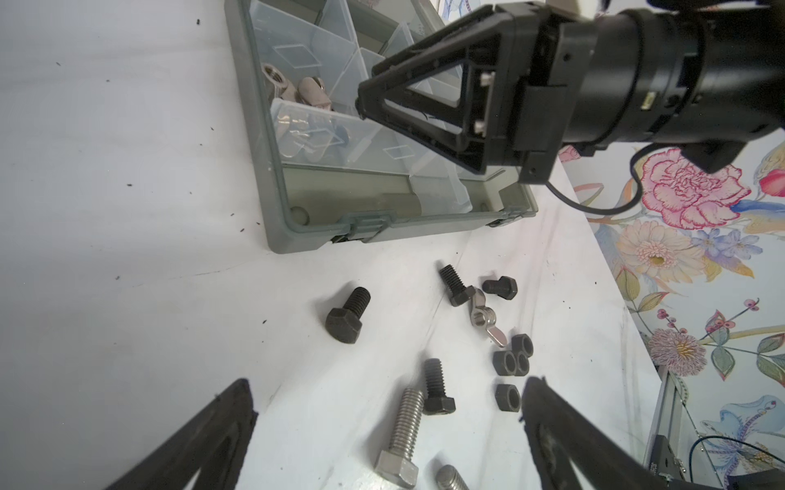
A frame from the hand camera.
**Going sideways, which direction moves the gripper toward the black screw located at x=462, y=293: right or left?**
right

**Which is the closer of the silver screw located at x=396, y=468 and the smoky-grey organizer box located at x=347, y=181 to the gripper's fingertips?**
silver screw

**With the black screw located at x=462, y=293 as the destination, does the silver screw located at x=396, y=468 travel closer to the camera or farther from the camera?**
farther

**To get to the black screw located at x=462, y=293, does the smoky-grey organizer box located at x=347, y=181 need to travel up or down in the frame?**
down

